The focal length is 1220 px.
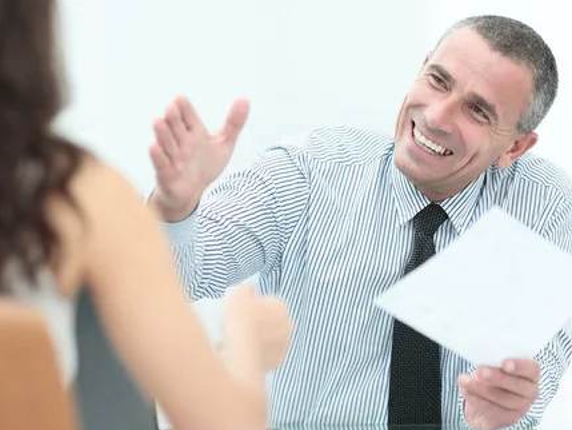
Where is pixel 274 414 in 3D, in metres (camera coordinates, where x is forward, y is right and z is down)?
(2.53, -0.02, 0.41)

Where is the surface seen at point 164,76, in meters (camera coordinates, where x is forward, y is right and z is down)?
(4.48, -0.44, -0.50)

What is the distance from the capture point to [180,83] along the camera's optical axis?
4.47m

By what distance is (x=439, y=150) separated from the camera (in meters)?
2.52

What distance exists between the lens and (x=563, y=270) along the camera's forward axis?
1850mm

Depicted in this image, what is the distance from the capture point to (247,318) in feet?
3.94

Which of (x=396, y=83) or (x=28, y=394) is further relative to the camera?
(x=396, y=83)

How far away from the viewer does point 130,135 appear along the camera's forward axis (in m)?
4.50

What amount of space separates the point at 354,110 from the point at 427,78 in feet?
6.37

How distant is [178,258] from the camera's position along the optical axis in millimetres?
2197

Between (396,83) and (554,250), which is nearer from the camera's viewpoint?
(554,250)

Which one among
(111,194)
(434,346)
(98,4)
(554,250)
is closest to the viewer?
(111,194)

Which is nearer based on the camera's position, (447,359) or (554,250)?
(554,250)

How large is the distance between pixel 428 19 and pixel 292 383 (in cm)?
239

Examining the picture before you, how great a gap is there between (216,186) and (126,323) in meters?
1.60

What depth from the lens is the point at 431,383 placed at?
2.46 m

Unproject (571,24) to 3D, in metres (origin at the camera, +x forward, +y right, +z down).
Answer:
(4.67, 1.09, -0.73)

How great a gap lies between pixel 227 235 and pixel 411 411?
1.68ft

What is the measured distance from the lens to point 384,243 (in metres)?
2.54

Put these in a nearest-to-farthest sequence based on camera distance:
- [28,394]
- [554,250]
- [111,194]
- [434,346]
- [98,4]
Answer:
[28,394], [111,194], [554,250], [434,346], [98,4]

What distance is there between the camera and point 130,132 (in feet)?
14.8

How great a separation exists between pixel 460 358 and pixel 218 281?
1.72ft

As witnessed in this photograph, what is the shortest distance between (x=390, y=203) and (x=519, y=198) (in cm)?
30
